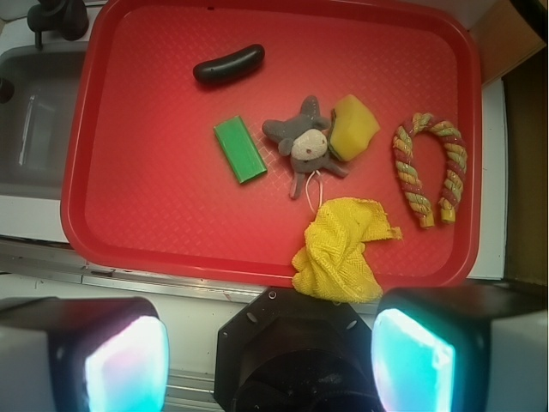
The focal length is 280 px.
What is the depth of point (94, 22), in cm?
28.9
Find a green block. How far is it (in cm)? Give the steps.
Position in the image: (240, 149)
Edges: (225, 121), (253, 177)
Apparent size = sqrt((253 - 225)^2 + (177 - 121)^2) = 63 px
Physical size: about 6.1 cm
Depth = focal length * physical size / apparent size = 280 * 6.1 / 63 = 27.1 cm
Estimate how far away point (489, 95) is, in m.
0.292
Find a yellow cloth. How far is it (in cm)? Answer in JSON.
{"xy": [338, 251], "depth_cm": 22.6}
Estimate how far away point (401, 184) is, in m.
0.278
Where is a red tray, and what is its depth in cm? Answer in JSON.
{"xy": [154, 232], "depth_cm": 28.4}
